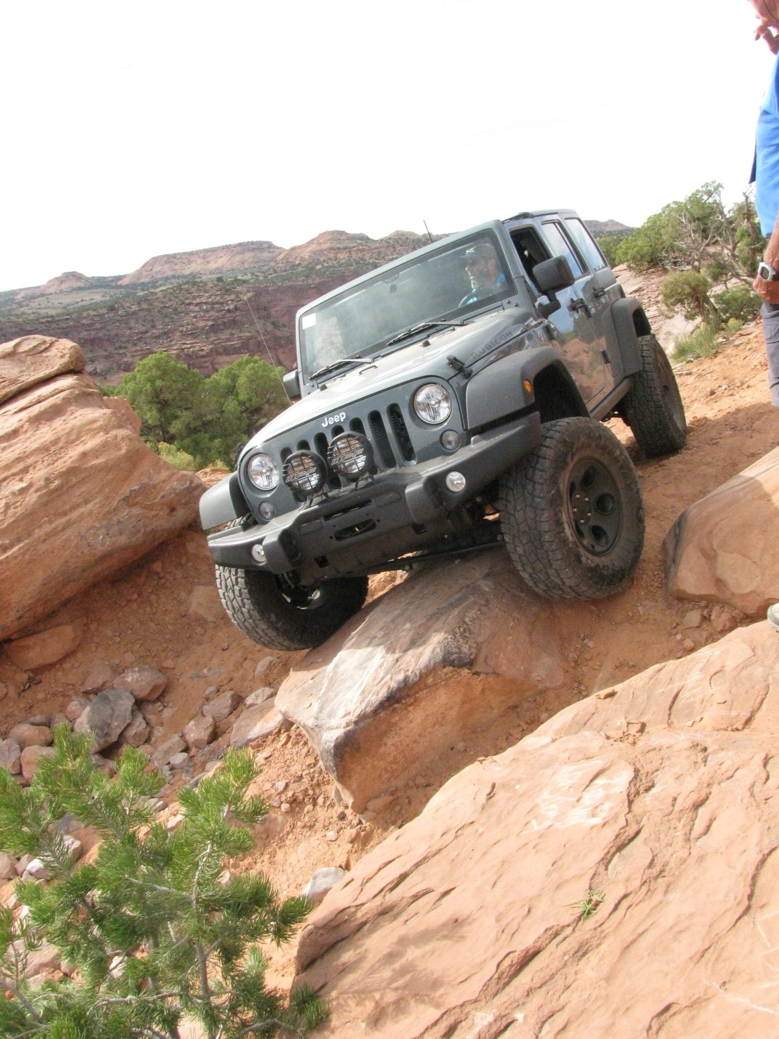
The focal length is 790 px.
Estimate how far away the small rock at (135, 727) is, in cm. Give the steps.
Edge pixels: (139, 710), (120, 743)
Actual size ≈ 22.0 cm
Size in the image = sqrt((139 - 120)^2 + (743 - 710)^2) = 38 px
Depth = focal length * actual size / size in the image = 790 * 22.0 / 38 = 457.4 cm
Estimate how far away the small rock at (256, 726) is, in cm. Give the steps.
Edge pixels: (230, 744), (286, 719)
Actual size ≈ 32.5 cm
Size in the image = sqrt((286 - 230)^2 + (744 - 719)^2) = 61 px
Depth = focal length * actual size / size in the image = 790 * 32.5 / 61 = 420.9 cm
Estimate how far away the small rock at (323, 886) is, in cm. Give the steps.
Edge pixels: (341, 867), (310, 901)
Actual size ≈ 16.4 cm
Size in the image = sqrt((341 - 310)^2 + (901 - 867)^2) = 46 px
Depth = focal length * actual size / size in the image = 790 * 16.4 / 46 = 281.7 cm
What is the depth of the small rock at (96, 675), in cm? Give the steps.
Edge pixels: (107, 662), (88, 693)
Actual size ≈ 23.8 cm
Size in the image = sqrt((107 - 88)^2 + (693 - 662)^2) = 36 px
Depth = focal length * actual size / size in the image = 790 * 23.8 / 36 = 522.3 cm
